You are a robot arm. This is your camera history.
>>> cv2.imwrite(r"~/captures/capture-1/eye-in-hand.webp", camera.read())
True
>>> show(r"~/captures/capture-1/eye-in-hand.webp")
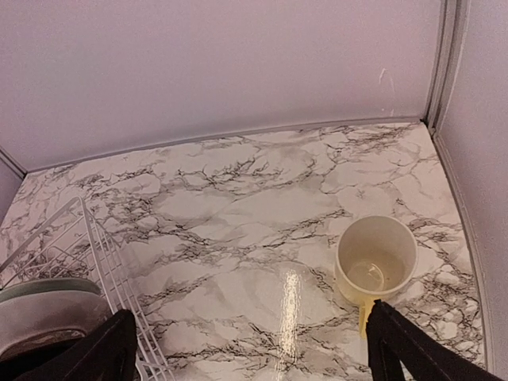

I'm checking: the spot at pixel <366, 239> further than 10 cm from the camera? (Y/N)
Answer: Y
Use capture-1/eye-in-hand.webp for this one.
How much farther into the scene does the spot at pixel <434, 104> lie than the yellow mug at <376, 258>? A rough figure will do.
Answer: 11 cm
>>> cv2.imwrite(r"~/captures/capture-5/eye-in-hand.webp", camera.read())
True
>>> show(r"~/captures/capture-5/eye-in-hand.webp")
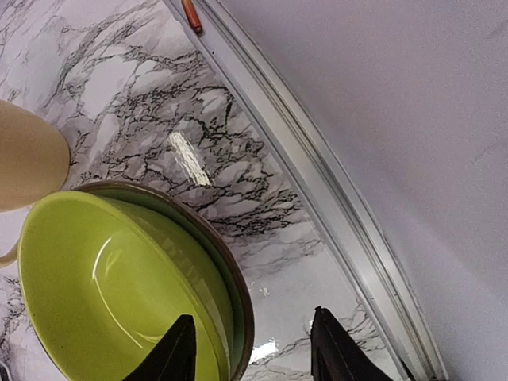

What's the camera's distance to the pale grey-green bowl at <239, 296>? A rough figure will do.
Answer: 10 cm
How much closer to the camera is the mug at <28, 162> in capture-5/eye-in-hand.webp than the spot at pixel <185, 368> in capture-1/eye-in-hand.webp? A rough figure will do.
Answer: 16 cm
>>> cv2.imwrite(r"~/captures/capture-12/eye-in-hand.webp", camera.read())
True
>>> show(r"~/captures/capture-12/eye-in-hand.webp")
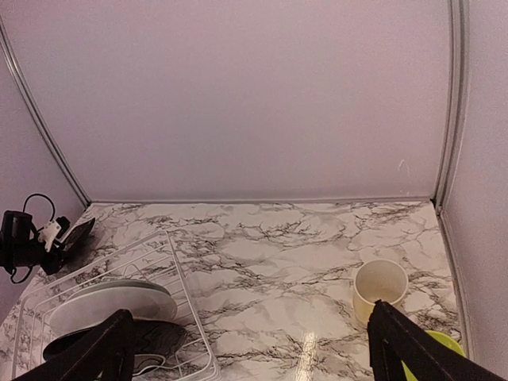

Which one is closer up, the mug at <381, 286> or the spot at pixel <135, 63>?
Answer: the mug at <381, 286>
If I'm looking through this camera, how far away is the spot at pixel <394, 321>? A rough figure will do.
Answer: 7 cm
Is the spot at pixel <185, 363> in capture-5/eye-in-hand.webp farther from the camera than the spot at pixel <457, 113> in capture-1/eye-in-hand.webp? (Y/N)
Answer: N
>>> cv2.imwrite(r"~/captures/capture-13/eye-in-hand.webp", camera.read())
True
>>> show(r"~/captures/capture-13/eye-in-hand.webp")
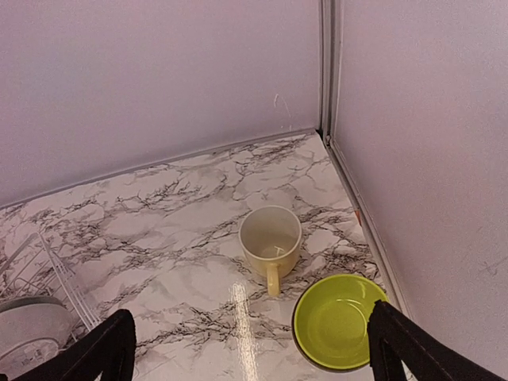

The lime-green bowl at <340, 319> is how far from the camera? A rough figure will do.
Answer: 30 cm
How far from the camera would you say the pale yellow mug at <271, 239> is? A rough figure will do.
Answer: 40 cm
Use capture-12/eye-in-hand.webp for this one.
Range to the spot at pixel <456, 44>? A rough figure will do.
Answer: 34 cm
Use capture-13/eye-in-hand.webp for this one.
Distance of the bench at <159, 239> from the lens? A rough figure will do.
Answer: 48 cm
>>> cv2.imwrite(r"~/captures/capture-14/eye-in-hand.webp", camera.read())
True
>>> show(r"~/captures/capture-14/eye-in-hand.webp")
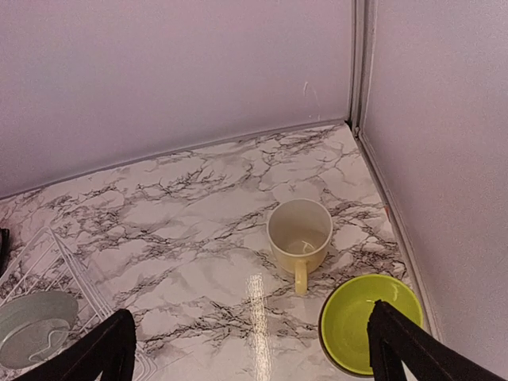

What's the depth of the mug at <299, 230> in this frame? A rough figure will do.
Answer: 38 cm
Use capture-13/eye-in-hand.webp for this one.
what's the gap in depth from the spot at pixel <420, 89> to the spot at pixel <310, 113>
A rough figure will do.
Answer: 33 cm
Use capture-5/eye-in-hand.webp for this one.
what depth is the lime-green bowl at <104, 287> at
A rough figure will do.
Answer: 13 cm
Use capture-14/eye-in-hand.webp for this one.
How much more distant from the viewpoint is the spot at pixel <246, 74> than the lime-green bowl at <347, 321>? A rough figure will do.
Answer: 21 cm
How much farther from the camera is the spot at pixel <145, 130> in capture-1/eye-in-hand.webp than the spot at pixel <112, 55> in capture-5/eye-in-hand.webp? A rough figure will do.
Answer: 37 cm
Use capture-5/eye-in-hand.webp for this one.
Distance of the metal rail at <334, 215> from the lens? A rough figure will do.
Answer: 21 cm
